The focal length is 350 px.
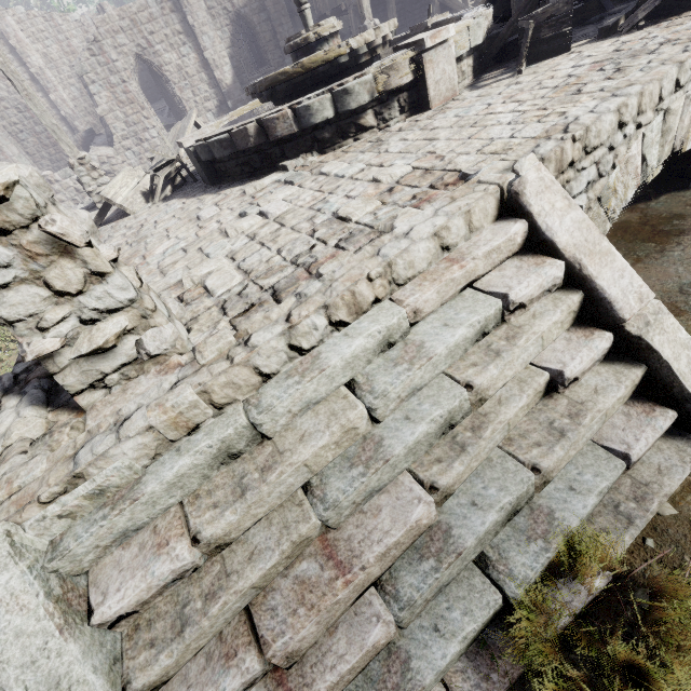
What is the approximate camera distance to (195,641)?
64.7 inches

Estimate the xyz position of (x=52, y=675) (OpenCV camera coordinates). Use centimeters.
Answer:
(-125, 140, 147)

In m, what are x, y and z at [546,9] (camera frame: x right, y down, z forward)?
(2.65, -4.42, 4.54)

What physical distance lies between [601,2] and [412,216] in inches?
281

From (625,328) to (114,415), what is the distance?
316 cm

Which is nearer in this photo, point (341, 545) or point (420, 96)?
point (341, 545)

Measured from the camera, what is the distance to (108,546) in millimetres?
1742

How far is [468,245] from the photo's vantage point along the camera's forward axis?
7.72ft

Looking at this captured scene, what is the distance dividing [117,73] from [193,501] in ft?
89.2

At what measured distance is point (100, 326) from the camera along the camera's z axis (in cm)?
203

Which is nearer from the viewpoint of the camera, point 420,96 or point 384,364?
point 384,364

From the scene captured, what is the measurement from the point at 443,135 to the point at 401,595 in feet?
14.2

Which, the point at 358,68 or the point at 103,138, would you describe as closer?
the point at 358,68

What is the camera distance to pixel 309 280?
249cm

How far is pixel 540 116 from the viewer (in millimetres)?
3314

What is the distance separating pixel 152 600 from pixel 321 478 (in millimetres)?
1000

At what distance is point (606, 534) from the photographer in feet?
6.83

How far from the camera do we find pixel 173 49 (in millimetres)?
20578

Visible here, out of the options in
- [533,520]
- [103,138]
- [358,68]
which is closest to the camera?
[533,520]

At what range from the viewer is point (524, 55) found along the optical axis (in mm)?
4629

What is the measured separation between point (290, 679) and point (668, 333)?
2991 mm

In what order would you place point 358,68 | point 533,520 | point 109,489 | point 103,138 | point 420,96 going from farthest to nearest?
1. point 103,138
2. point 358,68
3. point 420,96
4. point 533,520
5. point 109,489

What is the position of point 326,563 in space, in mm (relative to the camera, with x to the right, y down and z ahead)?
(-101, 1164, 1849)
